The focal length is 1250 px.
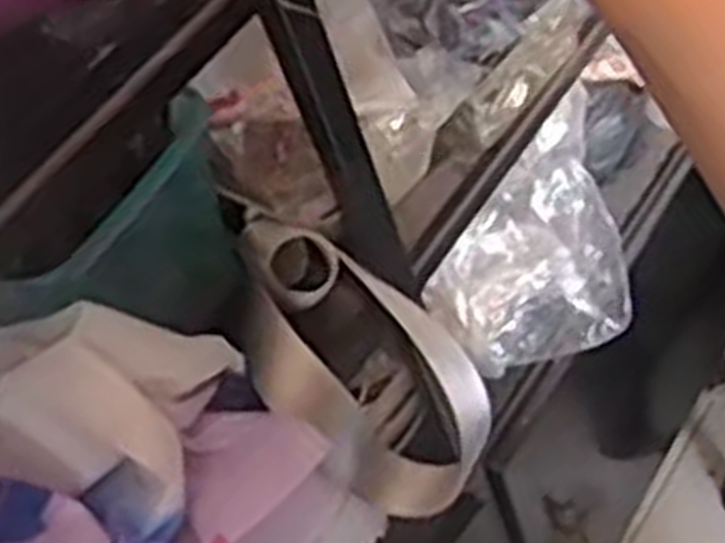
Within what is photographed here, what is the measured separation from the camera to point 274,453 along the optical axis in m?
0.663

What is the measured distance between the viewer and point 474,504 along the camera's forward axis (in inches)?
38.90

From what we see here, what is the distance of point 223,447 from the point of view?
0.660m

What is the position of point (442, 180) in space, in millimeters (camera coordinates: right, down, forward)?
(47, -53, 744)

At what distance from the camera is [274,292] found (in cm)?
71.1

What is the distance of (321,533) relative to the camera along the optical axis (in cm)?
72.7

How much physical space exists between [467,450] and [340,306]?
0.111 meters

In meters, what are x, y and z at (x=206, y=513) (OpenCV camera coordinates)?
(-0.072, 0.117, 0.656)

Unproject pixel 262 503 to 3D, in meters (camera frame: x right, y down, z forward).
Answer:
(-0.046, 0.115, 0.662)

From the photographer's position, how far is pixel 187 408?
660 mm

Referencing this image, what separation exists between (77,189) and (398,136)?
0.177 meters

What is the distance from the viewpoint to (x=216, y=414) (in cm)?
66.5

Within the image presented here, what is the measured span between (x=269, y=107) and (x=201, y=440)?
0.567 ft

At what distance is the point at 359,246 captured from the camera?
2.372 ft

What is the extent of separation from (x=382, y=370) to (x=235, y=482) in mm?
245

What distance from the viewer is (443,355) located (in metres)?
0.724
